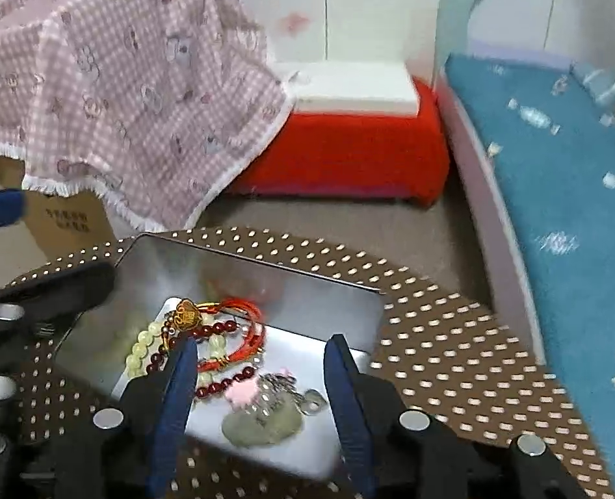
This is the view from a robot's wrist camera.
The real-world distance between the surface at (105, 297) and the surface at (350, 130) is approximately 105.4 centimetres.
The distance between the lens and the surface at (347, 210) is 132.2 centimetres.
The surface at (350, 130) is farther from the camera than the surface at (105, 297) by 97.4 centimetres.
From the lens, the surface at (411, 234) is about 124.6 centimetres away.
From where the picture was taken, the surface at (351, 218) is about 129.8 centimetres away.
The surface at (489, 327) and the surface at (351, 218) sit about 106.5 centimetres from each other.
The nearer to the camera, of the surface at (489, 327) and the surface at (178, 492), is the surface at (178, 492).
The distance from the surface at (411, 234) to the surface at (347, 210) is 22.8 centimetres.
